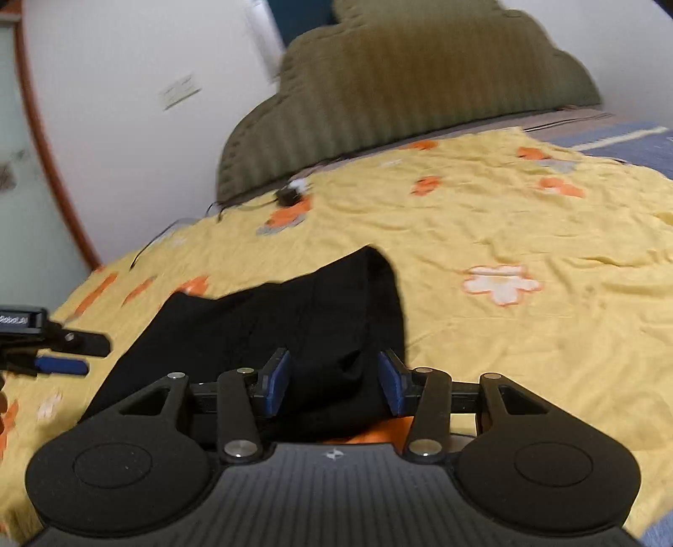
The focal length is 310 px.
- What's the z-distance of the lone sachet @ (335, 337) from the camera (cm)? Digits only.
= Lone sachet not visible.
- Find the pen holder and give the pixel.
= Pen holder not found.
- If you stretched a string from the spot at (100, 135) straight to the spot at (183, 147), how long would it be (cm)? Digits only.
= 45.8
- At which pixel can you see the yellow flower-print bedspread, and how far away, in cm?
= (525, 336), 19.2 cm
